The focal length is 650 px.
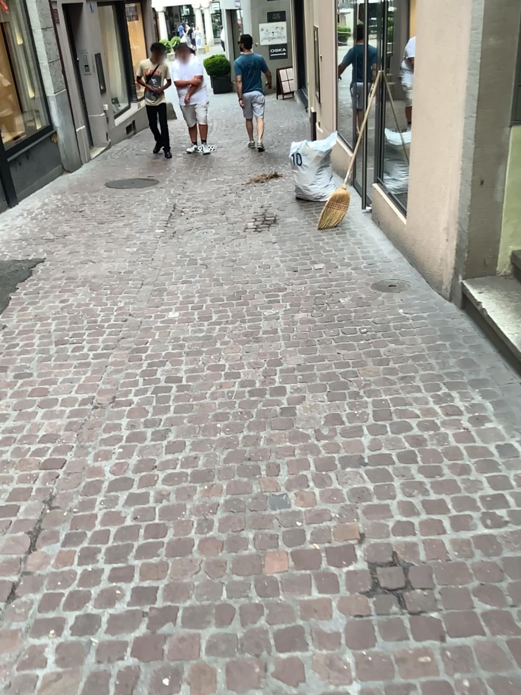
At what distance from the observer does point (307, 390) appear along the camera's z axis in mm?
3230

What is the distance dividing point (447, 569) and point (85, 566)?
47.8 inches

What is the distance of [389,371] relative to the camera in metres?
3.33

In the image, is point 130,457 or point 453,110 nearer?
point 130,457

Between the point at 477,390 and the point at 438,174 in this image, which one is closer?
the point at 477,390

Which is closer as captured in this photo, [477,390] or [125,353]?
[477,390]

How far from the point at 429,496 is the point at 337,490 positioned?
34 centimetres

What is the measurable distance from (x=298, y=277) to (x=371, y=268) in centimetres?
57

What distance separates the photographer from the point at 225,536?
2301mm

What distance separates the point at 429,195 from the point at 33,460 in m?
2.98

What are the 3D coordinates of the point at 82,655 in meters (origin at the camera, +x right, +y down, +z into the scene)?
(-0.52, 0.91, 1.89)

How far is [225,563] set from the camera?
85.7 inches

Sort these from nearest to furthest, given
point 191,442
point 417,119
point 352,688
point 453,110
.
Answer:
1. point 352,688
2. point 191,442
3. point 453,110
4. point 417,119

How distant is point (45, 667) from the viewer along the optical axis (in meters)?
1.86

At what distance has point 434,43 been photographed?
388cm

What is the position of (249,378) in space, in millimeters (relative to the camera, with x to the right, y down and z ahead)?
(-58, 162, 3406)

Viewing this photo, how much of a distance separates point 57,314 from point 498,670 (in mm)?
3590

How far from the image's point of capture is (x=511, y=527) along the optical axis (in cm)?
221

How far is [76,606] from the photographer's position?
2061 mm

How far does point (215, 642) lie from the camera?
1.89 m

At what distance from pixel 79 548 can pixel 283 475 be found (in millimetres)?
826

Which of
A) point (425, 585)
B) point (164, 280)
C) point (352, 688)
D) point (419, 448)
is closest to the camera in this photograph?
point (352, 688)

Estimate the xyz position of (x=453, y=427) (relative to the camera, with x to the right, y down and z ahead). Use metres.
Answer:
(0.84, 0.34, 2.81)
